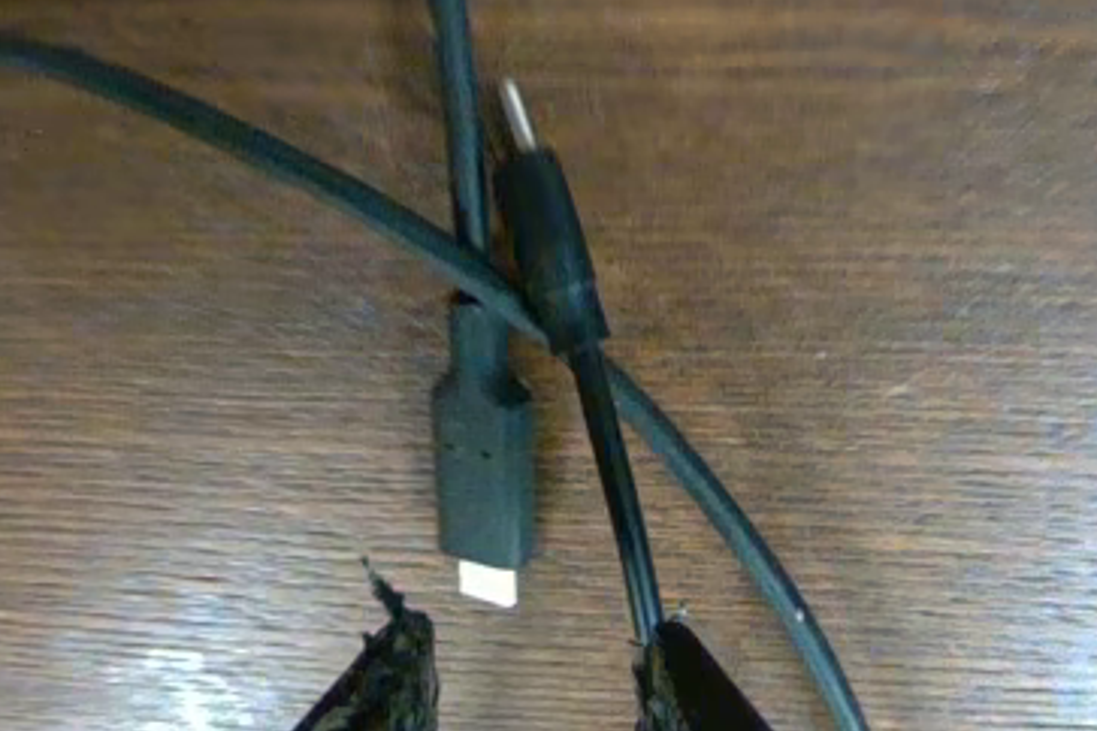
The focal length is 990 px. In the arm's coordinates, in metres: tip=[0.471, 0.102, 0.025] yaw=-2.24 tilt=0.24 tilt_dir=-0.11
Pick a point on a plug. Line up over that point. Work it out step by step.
Plug: pixel (485, 421)
Spot straight below the gripper: (583, 518)
Error right in the image ≈ -0.012 m
Error up in the image ≈ 0.015 m
Image right, in the arm's axes = (cos(yaw), sin(yaw)) = (cos(-2.24), sin(-2.24)) = (-0.620, -0.784)
Image up, in the arm's axes = (-sin(yaw), cos(yaw)) = (0.784, -0.620)
Move = error right × image right + error up × image up = -0.012 × (-0.620, -0.784) + 0.015 × (0.784, -0.620) = (0.019, 0.000) m
New position = tip + move = (0.471, 0.102) + (0.019, 0.000) = (0.490, 0.102) m
Length of the move = √(0.019² + 0.000²) = 0.019 m
Lined up before moving (within 0.02 m)? 0.019 < 0.02, so yes
